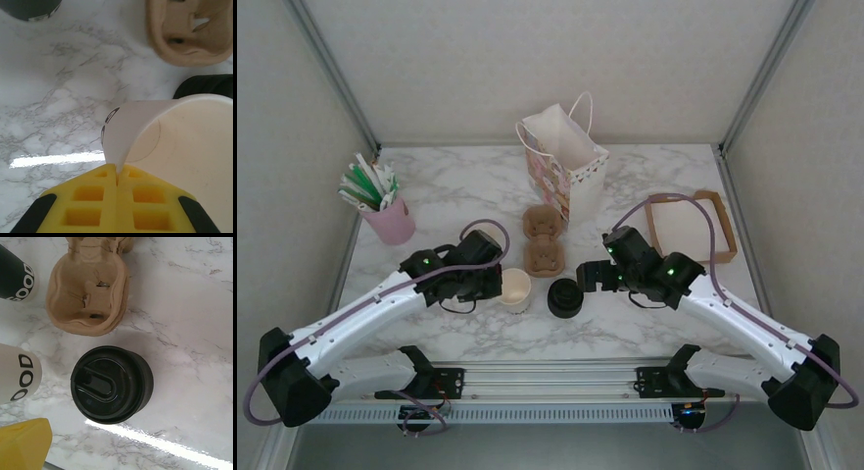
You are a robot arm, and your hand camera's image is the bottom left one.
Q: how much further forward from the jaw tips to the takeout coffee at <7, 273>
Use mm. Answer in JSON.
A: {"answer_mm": 214}
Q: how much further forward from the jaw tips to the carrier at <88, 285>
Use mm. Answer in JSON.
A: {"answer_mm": 220}
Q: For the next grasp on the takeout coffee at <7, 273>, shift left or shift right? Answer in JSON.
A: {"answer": "left"}
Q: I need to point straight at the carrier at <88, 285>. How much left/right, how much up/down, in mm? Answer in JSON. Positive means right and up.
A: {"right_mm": -82, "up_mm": 48}
